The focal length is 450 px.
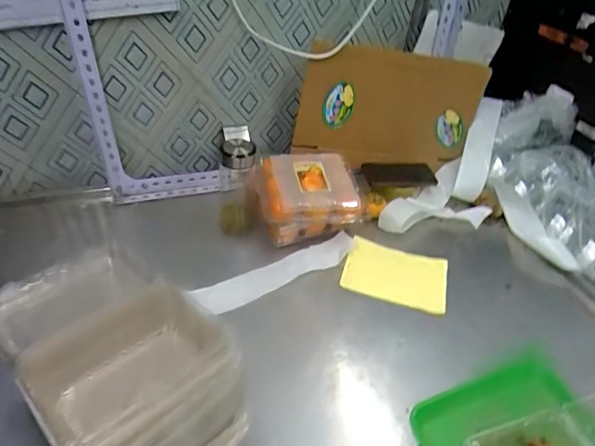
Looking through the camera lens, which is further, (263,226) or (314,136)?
(314,136)

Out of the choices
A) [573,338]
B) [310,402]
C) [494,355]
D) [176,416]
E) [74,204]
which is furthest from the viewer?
[74,204]

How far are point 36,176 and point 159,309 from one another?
55.9 cm

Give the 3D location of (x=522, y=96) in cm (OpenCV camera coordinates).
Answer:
(55.6, -31.4, 111.2)

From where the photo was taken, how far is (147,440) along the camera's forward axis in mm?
411

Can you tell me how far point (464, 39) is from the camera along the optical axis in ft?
3.330

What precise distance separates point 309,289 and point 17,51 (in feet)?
2.046

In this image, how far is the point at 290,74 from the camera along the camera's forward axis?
100.4cm

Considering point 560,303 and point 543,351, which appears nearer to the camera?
point 543,351

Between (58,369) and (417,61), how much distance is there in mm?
911

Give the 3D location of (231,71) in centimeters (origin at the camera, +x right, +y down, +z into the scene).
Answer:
(-13.6, -31.4, 93.3)

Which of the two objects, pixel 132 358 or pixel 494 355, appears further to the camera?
pixel 494 355

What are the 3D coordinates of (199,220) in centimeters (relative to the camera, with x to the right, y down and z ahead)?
(-19.3, -0.5, 88.8)

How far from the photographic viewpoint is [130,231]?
88.2 cm

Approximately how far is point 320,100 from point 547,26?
608 millimetres

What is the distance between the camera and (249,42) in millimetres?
916

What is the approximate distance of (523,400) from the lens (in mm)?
551

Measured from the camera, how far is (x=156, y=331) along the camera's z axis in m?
0.517

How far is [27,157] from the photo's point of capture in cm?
86.5

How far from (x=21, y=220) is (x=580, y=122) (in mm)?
1228

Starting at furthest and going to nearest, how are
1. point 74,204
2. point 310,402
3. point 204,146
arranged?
point 204,146 → point 74,204 → point 310,402

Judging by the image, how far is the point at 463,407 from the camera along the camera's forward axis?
53.5cm

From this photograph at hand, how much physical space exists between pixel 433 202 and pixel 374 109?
0.814 ft
